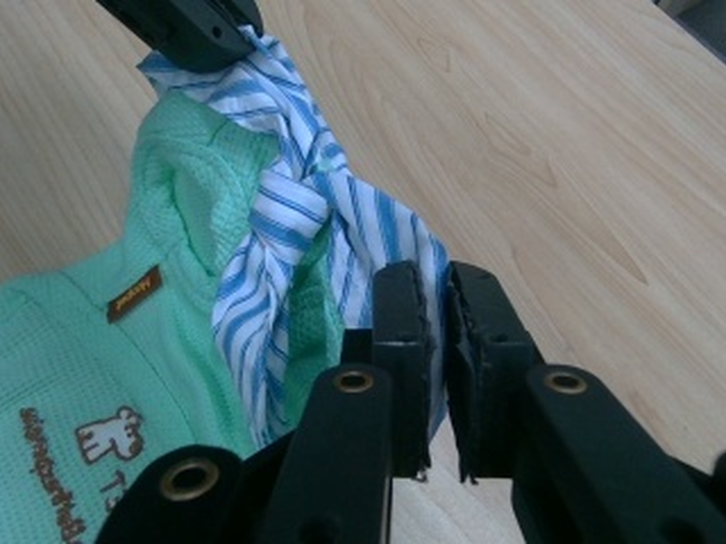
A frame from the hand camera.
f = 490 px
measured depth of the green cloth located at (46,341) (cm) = 22
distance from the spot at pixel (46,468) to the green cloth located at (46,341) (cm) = 5
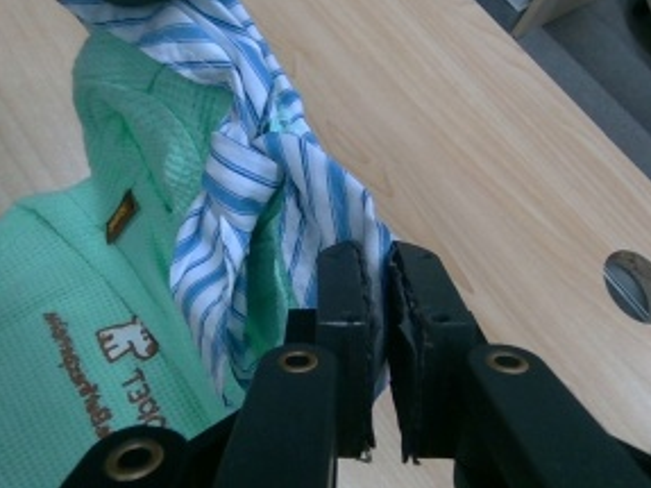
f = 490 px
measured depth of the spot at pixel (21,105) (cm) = 26
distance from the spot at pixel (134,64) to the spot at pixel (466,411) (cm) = 12
